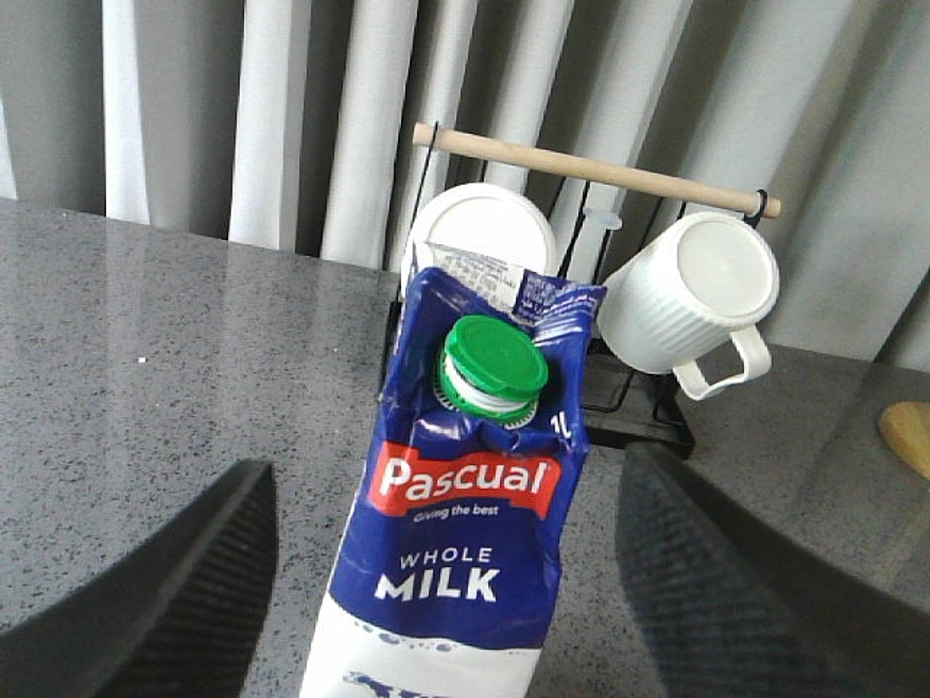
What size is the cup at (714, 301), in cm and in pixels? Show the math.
Real size ≈ 11.4 cm
Endpoints: (635, 367), (772, 255)
Apparent size = √((772 − 635)² + (367 − 255)²) = 177 px
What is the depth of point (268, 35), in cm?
55.6
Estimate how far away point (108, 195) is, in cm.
63.3
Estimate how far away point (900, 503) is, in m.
0.53
